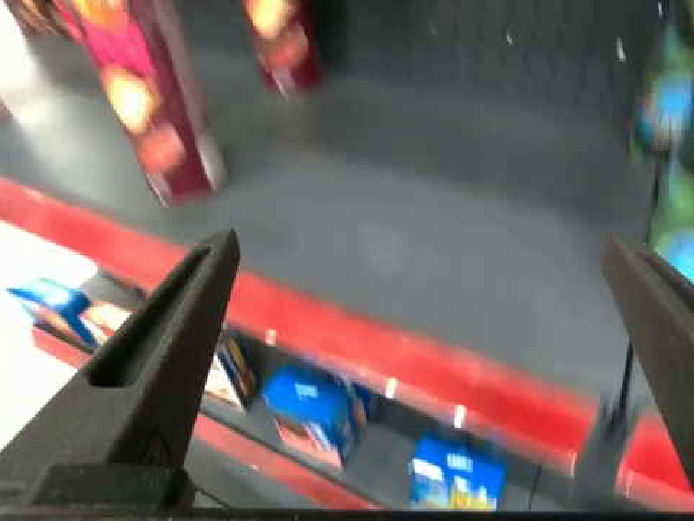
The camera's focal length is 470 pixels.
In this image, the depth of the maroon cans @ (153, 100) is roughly 354 millimeters.
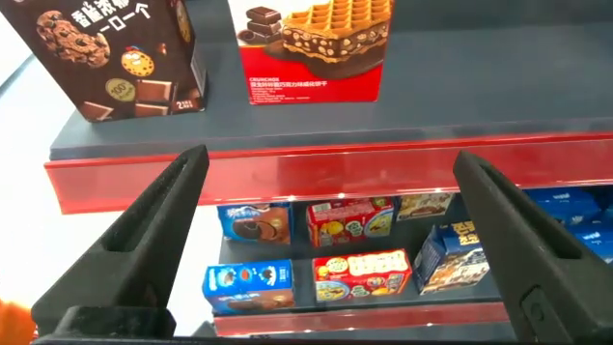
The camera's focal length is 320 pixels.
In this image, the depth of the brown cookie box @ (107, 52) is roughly 185 millimeters.
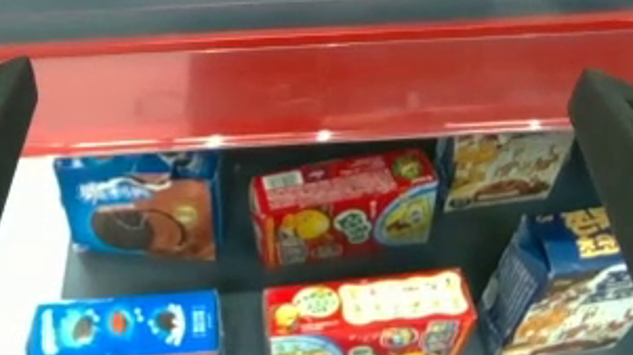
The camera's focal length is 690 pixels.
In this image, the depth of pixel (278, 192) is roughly 508 millimeters.
